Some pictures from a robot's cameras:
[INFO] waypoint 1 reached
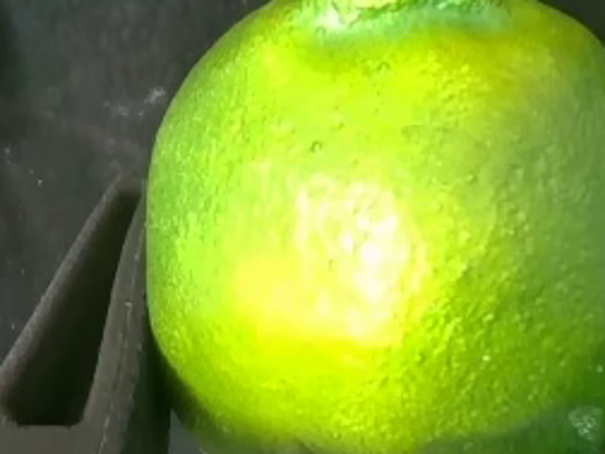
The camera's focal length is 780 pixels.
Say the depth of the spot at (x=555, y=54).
3.3 in
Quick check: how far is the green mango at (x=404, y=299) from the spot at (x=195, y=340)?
1.0 in
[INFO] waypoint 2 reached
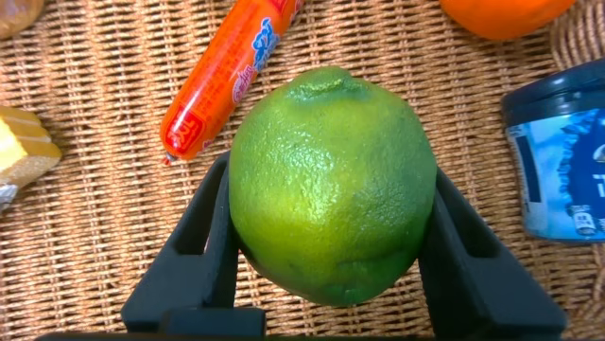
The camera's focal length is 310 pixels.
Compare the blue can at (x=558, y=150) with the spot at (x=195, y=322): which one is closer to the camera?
the spot at (x=195, y=322)
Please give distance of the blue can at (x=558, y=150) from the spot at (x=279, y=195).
5.8 in
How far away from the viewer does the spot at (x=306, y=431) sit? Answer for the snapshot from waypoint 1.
3.4 in
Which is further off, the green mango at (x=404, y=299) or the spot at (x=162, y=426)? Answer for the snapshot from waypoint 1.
the spot at (x=162, y=426)
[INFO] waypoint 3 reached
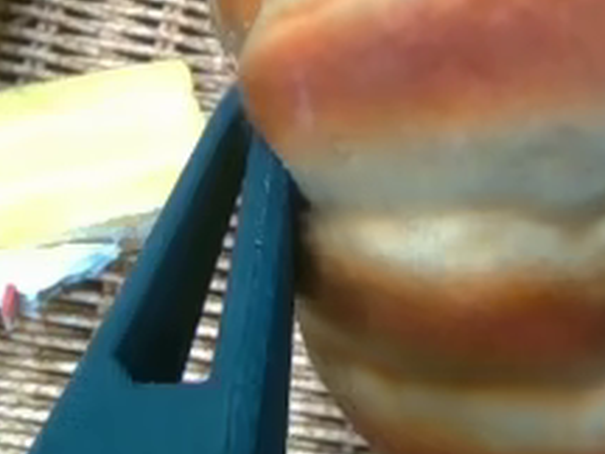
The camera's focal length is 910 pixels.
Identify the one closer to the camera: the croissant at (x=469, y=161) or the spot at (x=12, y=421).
the croissant at (x=469, y=161)
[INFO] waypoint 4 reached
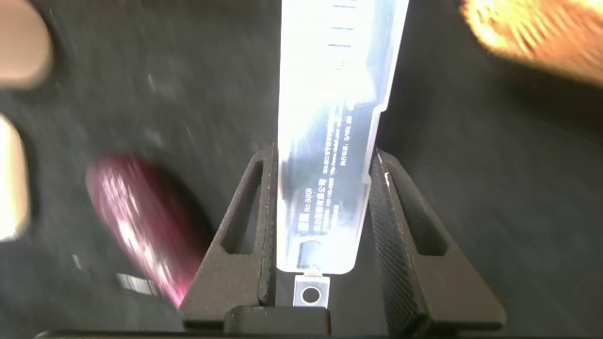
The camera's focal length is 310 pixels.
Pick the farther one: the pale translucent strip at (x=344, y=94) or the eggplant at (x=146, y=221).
the eggplant
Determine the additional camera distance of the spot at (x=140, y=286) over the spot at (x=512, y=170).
2.7 in
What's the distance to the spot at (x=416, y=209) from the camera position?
3.7 in
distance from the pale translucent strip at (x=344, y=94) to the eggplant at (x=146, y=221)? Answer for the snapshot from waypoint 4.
5.3 in
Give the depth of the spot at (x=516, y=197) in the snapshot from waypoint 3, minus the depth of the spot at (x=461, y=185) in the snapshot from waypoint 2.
-3.7 in
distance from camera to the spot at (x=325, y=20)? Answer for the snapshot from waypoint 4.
3.8 in
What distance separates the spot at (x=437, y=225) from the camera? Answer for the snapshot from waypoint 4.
3.4 in
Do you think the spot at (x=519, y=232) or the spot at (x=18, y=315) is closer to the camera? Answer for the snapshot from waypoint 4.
the spot at (x=519, y=232)
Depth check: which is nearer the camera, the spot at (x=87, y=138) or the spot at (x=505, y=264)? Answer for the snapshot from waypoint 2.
the spot at (x=505, y=264)
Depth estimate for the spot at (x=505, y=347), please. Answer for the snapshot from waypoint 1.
3.2 in
